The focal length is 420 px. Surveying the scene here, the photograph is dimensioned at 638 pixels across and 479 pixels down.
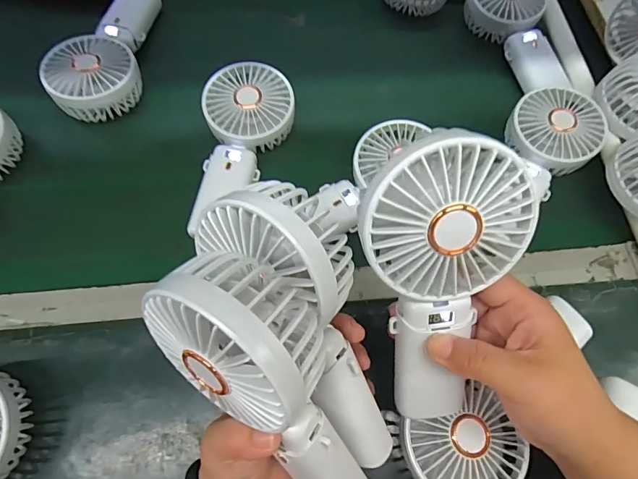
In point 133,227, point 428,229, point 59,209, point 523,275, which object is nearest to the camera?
point 428,229

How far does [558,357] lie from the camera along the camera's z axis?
0.743 ft

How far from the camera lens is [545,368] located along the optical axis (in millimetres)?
219

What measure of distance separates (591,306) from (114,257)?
48.5cm

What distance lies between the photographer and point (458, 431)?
0.290m

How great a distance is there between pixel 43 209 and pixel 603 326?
542 mm

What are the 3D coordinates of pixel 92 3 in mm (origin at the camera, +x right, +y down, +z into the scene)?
(-305, -318, 571)

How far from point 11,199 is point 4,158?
0.041 metres

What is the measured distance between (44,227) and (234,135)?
22.2cm

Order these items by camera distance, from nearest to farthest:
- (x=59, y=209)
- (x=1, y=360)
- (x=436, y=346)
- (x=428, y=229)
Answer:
(x=428, y=229), (x=436, y=346), (x=1, y=360), (x=59, y=209)

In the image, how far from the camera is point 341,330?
0.253 meters

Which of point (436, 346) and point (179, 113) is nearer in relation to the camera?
point (436, 346)

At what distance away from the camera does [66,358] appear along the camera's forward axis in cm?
34.2

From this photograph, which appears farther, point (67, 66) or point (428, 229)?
point (67, 66)

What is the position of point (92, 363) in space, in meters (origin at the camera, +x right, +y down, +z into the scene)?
(-0.184, 0.101, 0.345)

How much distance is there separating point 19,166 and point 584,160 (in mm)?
549

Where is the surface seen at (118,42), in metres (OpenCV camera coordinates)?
(-0.207, -0.204, 0.439)

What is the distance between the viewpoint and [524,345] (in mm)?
236

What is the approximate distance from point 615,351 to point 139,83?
0.514 m

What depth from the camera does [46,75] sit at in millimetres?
412

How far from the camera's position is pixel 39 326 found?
35.2 cm

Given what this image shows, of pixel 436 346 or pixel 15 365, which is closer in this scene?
pixel 436 346

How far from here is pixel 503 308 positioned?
24.7 cm
